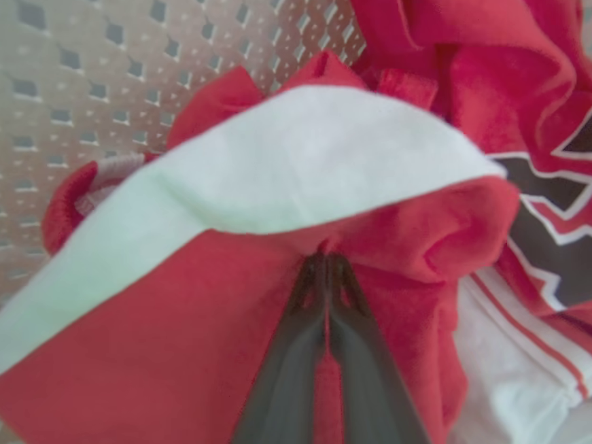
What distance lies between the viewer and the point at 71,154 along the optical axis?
120 mm

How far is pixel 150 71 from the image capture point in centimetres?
10.7

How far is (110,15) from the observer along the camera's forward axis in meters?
0.08

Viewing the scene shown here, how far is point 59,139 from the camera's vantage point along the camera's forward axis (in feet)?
0.36

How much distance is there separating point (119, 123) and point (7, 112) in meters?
0.04

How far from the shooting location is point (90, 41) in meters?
0.09

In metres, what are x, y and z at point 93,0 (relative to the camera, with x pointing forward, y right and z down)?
(0.078, -0.046, -0.050)

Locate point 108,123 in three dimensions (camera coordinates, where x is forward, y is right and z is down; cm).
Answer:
(11.7, -6.2, -3.3)

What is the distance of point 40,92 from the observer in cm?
9.0

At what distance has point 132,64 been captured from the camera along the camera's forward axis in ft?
0.33

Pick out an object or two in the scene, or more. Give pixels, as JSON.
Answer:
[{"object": "plain red garment", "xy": [170, 349]}]

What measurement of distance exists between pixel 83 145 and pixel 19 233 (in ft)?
0.16

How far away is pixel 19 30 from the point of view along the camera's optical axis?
2.88 inches
